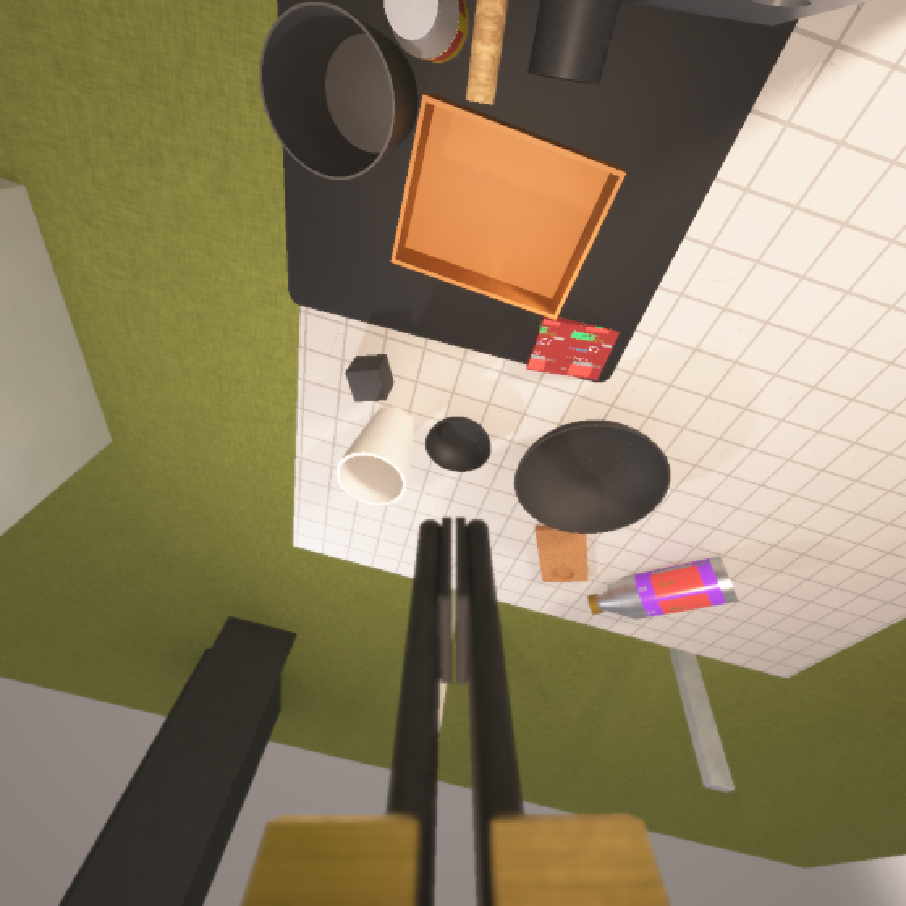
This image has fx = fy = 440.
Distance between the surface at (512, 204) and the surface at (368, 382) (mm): 227
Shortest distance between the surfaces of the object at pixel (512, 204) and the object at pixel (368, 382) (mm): 118
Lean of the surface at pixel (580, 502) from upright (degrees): 49
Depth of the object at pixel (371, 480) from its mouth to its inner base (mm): 104
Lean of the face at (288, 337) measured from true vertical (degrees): 90
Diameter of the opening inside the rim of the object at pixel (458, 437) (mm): 79
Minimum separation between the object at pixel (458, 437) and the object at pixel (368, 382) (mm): 64
